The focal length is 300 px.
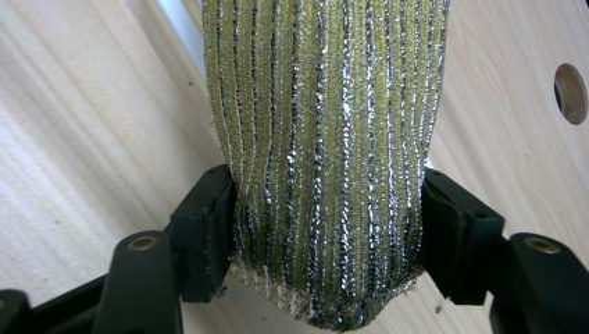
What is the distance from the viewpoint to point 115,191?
0.104m

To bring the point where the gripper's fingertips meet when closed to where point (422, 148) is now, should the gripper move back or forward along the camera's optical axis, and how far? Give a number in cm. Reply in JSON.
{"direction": "back", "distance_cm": 3.4}

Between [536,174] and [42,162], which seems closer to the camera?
[42,162]

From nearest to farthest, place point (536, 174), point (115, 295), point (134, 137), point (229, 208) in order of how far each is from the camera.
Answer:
point (115, 295), point (229, 208), point (134, 137), point (536, 174)

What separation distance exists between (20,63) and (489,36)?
25.0cm

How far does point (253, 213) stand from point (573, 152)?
0.907ft

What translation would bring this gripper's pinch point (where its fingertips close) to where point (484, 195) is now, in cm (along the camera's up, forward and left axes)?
(-1.1, 7.1, -10.8)

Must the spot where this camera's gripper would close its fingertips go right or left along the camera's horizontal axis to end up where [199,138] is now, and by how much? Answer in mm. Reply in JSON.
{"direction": "left", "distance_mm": 45}

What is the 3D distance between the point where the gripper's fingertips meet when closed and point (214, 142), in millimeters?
44

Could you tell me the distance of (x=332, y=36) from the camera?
0.062m

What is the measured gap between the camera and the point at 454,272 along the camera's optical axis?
0.072 m

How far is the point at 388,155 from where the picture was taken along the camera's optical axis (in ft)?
0.230

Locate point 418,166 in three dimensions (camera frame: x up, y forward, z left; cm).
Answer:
(0.0, 7.7, -3.2)

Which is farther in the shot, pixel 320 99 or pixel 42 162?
pixel 42 162

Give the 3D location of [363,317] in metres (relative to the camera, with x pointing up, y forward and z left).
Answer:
(-0.036, 0.073, -0.017)

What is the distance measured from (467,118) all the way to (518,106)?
5.7 cm

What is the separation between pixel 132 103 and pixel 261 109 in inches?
2.52

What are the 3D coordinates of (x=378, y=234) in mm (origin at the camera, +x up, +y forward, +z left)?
(-16, 71, -20)

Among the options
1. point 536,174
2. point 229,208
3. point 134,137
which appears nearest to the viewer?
point 229,208

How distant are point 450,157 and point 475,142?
0.084ft

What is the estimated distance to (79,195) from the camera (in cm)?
9.9

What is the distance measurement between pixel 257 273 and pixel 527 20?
271 mm

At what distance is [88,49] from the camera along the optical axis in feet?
0.342

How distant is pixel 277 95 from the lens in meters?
0.068

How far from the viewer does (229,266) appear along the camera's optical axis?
0.084 meters

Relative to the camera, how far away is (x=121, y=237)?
103 mm

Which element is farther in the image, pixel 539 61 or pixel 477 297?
pixel 539 61
